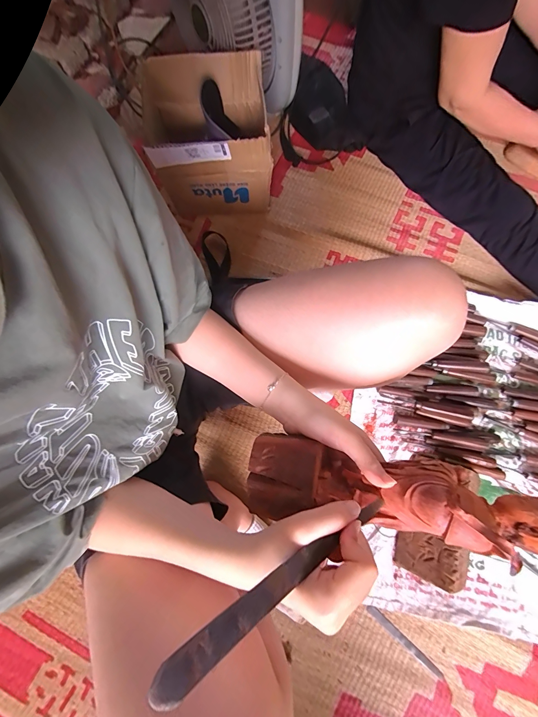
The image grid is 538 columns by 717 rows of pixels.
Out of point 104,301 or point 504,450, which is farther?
point 504,450

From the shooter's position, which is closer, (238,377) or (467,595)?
(238,377)

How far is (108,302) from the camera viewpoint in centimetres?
25.8

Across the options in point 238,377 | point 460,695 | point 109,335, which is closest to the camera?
point 109,335

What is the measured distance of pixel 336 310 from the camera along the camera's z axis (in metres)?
0.33

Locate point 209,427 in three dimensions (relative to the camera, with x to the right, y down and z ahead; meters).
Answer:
(-0.124, 0.142, 0.648)

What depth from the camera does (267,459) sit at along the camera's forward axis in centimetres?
30.0

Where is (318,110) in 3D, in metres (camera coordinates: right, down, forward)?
(0.122, -0.611, 0.770)

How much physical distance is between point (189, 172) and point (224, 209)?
0.16m

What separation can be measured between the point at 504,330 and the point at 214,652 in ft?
2.60

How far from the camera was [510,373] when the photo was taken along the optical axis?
0.68 m

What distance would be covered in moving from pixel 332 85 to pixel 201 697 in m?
1.09

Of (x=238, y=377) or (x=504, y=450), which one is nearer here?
(x=238, y=377)

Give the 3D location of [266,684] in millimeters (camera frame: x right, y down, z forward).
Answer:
(-2, 273, 261)

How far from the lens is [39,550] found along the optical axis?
0.27 m

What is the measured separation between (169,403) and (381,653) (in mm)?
609

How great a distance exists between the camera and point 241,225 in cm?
77.3

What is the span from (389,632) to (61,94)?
835mm

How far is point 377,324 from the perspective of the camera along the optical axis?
0.31 meters

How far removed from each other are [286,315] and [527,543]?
0.949 feet

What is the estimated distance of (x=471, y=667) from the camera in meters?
0.56

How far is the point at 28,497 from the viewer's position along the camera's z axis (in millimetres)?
237

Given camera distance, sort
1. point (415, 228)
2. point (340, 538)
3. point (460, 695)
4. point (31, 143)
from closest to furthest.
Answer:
point (31, 143), point (340, 538), point (460, 695), point (415, 228)
